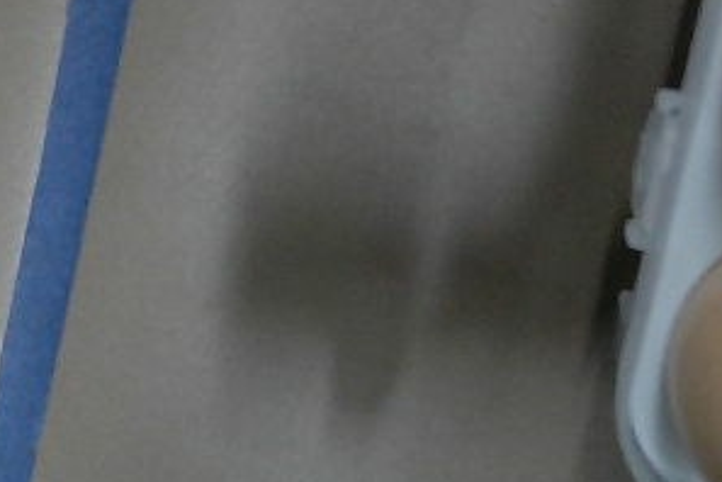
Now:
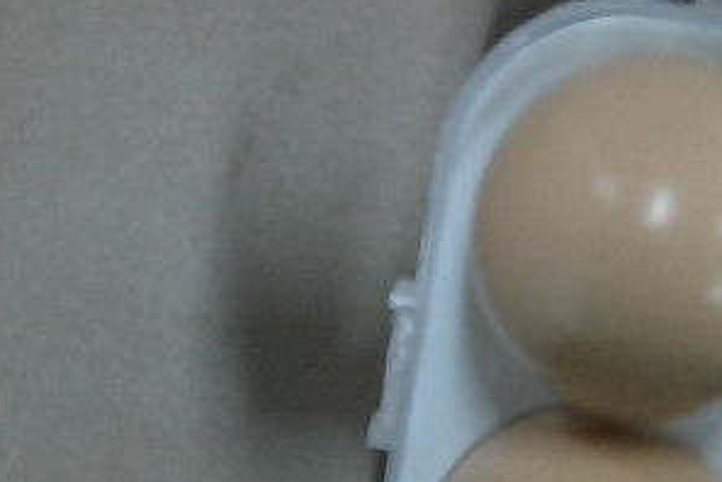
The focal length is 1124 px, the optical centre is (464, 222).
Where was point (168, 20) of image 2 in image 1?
out of view
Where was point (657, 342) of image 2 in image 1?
out of view
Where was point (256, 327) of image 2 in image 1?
[486, 144]
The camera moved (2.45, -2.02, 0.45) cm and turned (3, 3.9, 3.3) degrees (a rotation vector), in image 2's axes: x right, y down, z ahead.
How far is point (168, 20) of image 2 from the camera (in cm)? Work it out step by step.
In image 1: out of view, so can't triangulate
Depth ~ 17.6 cm
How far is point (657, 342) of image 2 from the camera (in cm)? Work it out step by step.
In image 1: out of view, so can't triangulate
Depth ~ 12.5 cm
